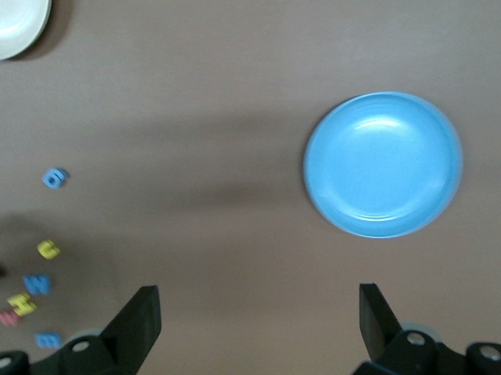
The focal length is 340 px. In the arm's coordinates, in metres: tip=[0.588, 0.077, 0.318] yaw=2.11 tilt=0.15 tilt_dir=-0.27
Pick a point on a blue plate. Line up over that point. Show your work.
Blue plate: at (383, 165)
Going straight down, the gripper lands at: (297, 158)
Error right in the image ≈ 0.117 m
Error up in the image ≈ -0.006 m
Image right, in the arm's axes = (cos(yaw), sin(yaw)) = (cos(2.11), sin(2.11)) = (-0.513, 0.858)
Image up, in the arm's axes = (-sin(yaw), cos(yaw)) = (-0.858, -0.513)
Move = error right · image right + error up · image up = 0.117 · (-0.513, 0.858) + (-0.006) · (-0.858, -0.513) = (-0.055, 0.103) m
New position = tip + move = (0.588, 0.077) + (-0.055, 0.103) = (0.533, 0.180) m
Length of the move = √((-0.055)² + 0.103²) = 0.117 m
Lined up before moving (within 0.02 m)? 0.117 ≥ 0.02, so no
